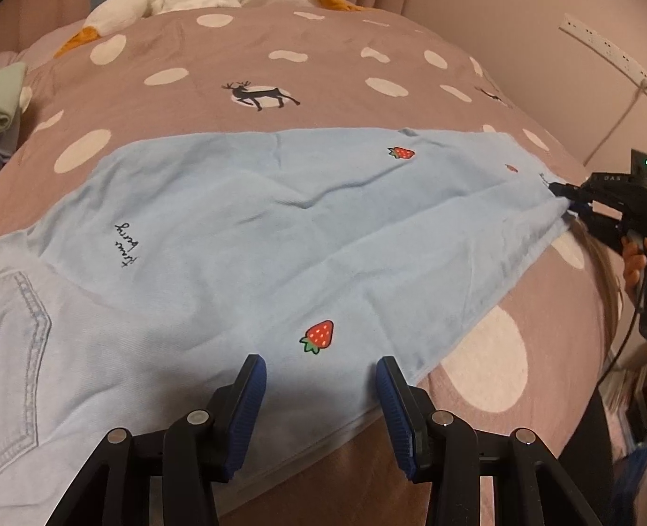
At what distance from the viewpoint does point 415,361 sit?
12.6cm

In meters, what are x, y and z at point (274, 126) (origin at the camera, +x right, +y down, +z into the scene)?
(-0.044, -0.123, 0.238)

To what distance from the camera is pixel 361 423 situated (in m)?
0.106

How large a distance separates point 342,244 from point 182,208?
0.096 meters

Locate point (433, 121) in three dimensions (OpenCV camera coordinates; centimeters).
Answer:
(13.7, -18.2, 31.7)

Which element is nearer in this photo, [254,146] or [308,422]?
[308,422]

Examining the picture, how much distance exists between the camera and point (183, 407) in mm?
95

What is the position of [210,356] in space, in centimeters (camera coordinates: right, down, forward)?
(-4.8, 3.8, 11.0)

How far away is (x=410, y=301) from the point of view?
5.60 inches

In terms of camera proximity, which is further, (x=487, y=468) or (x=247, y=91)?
(x=247, y=91)

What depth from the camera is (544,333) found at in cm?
15.3

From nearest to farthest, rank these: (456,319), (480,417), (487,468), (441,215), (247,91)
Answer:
(487,468) → (480,417) → (456,319) → (441,215) → (247,91)

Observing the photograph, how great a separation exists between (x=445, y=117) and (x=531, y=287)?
0.277 m

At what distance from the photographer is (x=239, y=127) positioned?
0.756 ft

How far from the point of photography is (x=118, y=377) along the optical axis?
9.4 cm

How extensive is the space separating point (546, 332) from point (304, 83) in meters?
0.374

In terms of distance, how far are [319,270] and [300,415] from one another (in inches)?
2.77

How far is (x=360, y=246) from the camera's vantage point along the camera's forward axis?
0.159 m

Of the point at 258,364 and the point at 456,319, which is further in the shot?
the point at 456,319

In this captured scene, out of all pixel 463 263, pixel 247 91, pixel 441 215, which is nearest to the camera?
pixel 463 263

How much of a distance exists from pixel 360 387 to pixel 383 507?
0.055 m

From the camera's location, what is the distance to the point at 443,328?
0.455 feet

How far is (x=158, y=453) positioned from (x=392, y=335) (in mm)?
109
